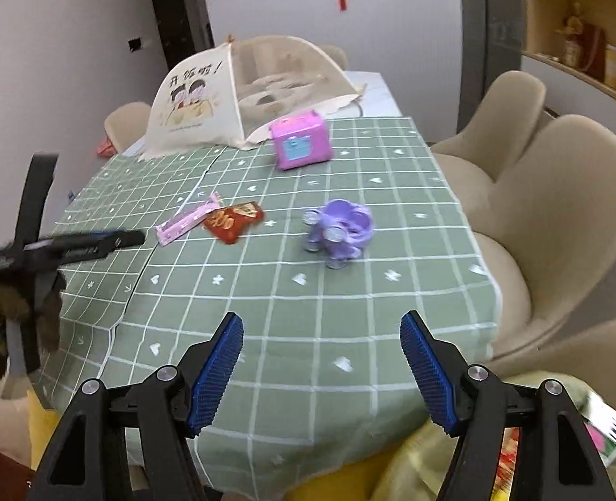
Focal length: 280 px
Query: How far off is the spot at pixel <222, 308> from the spot at pixel <382, 180> in millimeters? Number only.
Result: 294
Query: distance camera the spot at pixel <344, 69>
[millimeters] Number only.
Result: 1302
Query: Which of the spot at pixel <382, 180> and the spot at pixel <241, 388> is at the front, depth-wise?
Result: spot at pixel <241, 388>
Query: Which is closer to the camera if you compare the spot at pixel <159, 267> and the spot at pixel <222, 308>?
Result: spot at pixel <222, 308>
Query: Check which of the spot at pixel <246, 431> and the spot at pixel <154, 300> is farther from the camera.
Result: spot at pixel <154, 300>
Query: The spot at pixel <246, 431> is how far from the spot at pixel <154, 300> in millimeters? Number only.
Result: 199
